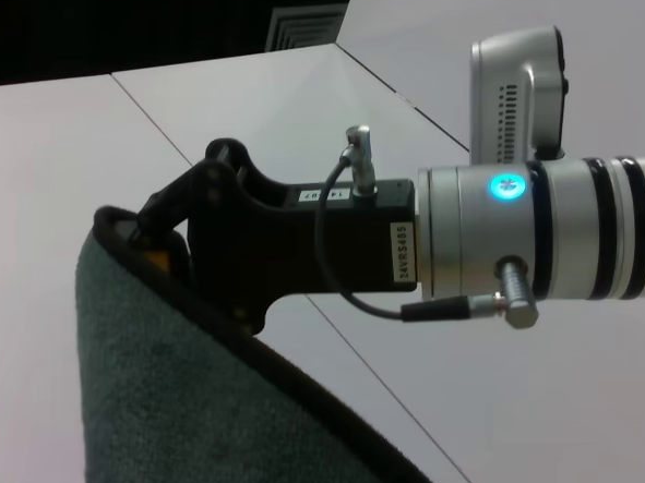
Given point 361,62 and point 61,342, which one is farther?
point 361,62

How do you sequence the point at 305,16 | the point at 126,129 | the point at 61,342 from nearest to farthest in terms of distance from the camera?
the point at 61,342 → the point at 126,129 → the point at 305,16

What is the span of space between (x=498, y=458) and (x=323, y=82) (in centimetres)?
51.1

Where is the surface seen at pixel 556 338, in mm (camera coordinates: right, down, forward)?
(219, 91, 632)

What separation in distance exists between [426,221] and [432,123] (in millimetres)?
699

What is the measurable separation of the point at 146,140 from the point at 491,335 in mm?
401

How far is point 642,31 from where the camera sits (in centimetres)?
64.5

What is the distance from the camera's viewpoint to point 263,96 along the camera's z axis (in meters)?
0.80

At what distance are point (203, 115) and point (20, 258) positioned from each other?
276mm

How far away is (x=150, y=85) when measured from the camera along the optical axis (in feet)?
2.52

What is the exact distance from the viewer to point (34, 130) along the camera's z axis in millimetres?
674

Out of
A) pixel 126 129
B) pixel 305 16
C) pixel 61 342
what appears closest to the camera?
pixel 61 342

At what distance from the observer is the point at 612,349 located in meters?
0.64

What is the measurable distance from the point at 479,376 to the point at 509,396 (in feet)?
0.09

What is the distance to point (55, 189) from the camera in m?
0.62

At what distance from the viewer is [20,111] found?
688 mm

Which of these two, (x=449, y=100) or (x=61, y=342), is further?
(x=449, y=100)

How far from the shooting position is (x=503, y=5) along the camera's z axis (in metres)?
0.74

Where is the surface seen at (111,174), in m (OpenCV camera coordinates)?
(-0.207, -0.066, 0.654)

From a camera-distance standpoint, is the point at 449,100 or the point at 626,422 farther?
the point at 449,100

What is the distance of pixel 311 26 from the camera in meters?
2.07

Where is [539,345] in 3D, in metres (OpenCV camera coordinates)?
(0.201, 0.096, 0.622)
